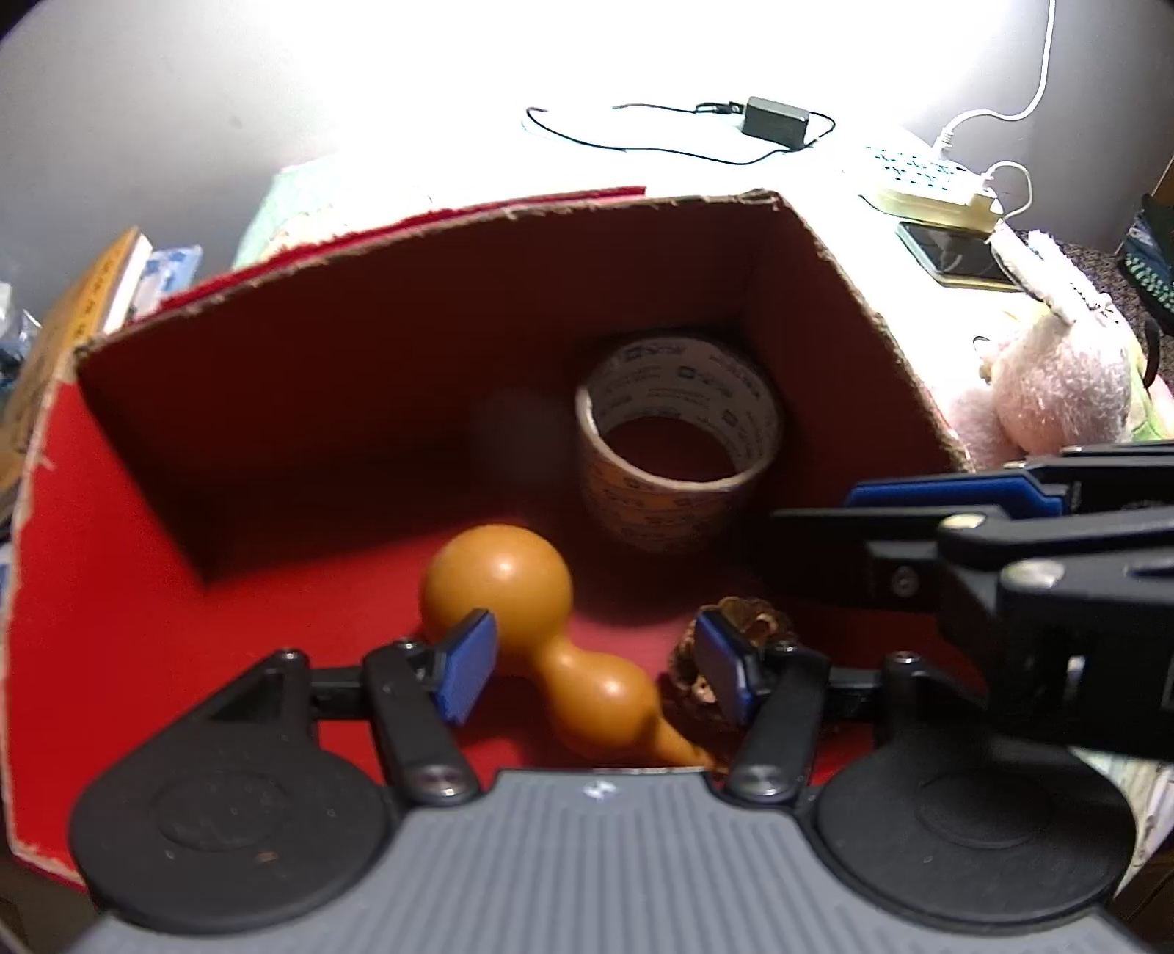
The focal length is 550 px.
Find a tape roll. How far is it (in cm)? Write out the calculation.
Location: (690, 379)
Opposite edges: (602, 525), (729, 349)
Apparent size = sqrt((729 - 602)^2 + (525 - 349)^2) = 217 px
True size ≈ 9.4 cm
Distance from the camera = focal length * true size / apparent size = 550 * 9.4 / 217 = 23.8 cm
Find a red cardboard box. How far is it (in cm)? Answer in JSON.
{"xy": [250, 472], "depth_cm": 22.5}
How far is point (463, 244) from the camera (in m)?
0.166
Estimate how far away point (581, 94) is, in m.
0.460
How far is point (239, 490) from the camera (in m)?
0.233
